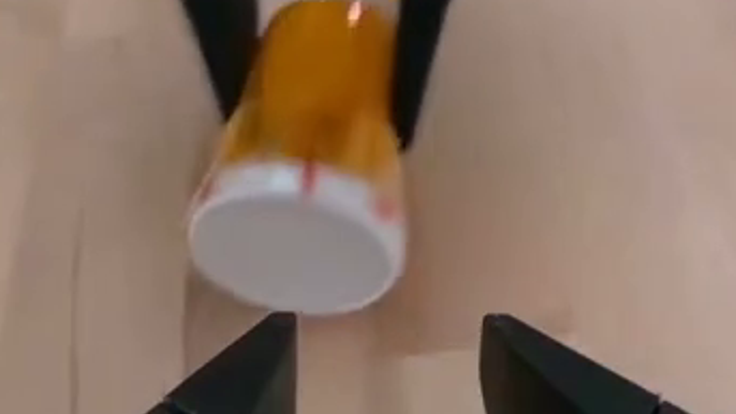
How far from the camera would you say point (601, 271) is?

172 mm.

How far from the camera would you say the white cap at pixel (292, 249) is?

133 mm.

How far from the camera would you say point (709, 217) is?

181 mm.

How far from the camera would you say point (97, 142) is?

192 mm.

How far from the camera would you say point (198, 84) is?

205 mm.

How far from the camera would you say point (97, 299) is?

164 mm.

